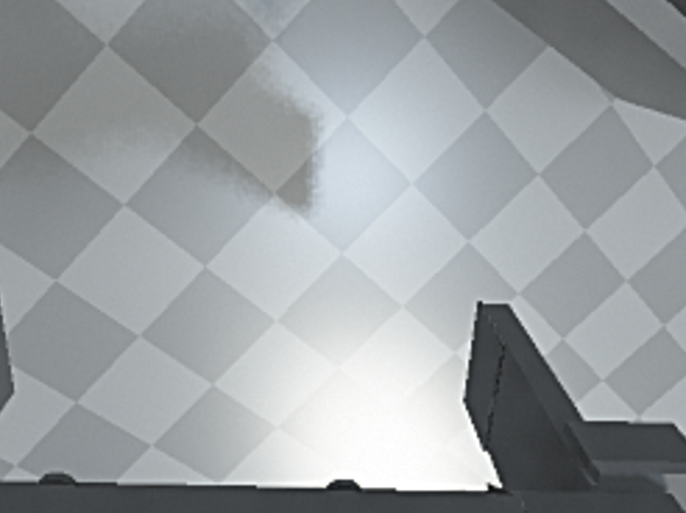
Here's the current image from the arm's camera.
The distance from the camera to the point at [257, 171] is 0.176 metres.
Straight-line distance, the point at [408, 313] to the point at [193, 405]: 0.071 metres.
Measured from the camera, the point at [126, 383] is 0.190 metres away.
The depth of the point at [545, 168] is 0.201 metres.
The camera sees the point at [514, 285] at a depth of 0.216 metres.
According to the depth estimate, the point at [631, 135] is 0.205 metres from the camera.
